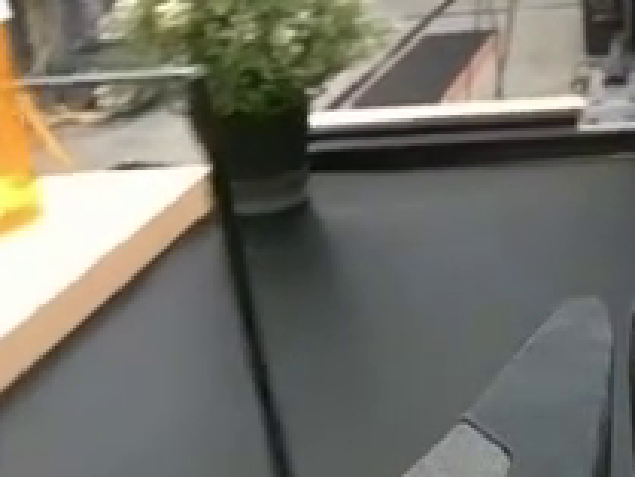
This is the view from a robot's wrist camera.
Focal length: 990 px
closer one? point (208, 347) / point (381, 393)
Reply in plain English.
In the depth comparison of point (208, 347) and point (381, 393), the closer one is point (381, 393).
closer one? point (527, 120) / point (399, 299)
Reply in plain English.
In the depth comparison of point (527, 120) and point (399, 299), the closer one is point (399, 299).
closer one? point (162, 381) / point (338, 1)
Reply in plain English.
In the depth comparison of point (162, 381) and point (338, 1), the closer one is point (162, 381).
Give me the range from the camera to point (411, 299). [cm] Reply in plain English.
In camera coordinates, point (411, 299) has a depth of 55.5 centimetres.
